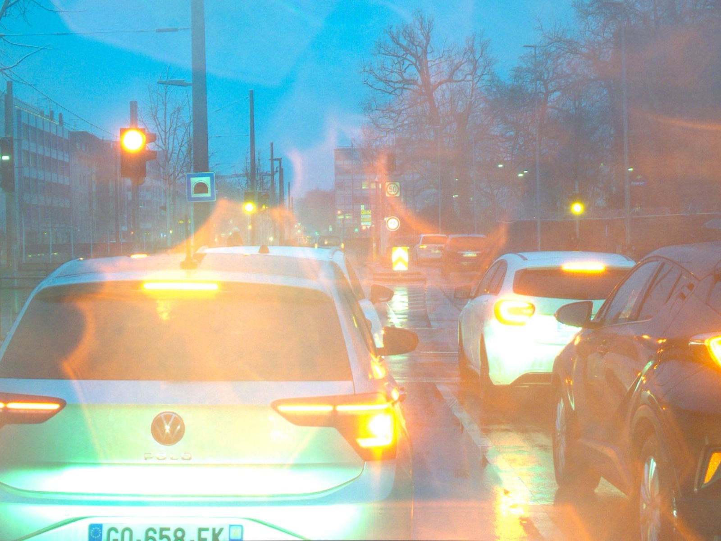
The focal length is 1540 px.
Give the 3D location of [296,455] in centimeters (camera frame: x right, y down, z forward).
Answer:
(-21, 61, 516)

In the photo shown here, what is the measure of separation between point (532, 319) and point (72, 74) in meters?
19.4

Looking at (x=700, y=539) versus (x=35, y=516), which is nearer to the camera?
(x=35, y=516)

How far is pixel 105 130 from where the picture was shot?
31.4 metres

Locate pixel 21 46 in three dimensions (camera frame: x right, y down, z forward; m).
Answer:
(-3.16, -2.08, 14.37)

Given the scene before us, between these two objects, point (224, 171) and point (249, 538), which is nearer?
point (249, 538)

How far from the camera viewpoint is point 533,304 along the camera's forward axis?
13819 mm

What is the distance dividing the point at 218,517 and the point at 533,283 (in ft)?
29.3

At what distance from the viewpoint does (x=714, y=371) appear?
634 cm

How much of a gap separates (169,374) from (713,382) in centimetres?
240

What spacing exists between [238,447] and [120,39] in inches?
1060

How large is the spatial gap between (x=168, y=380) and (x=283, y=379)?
39cm

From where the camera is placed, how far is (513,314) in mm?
13895

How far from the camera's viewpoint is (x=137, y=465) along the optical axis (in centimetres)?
515

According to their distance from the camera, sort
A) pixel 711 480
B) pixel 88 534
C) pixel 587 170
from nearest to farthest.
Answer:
pixel 88 534
pixel 711 480
pixel 587 170

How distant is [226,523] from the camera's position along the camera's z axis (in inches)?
202

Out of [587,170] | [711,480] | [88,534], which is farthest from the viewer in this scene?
[587,170]

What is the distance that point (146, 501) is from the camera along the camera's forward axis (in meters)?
5.14

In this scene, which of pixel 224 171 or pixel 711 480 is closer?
pixel 711 480

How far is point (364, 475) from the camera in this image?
522cm

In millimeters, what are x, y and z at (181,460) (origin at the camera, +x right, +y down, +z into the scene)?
(-594, 624, 5113)

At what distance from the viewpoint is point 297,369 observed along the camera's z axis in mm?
5159

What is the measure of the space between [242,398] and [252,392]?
0.13 ft
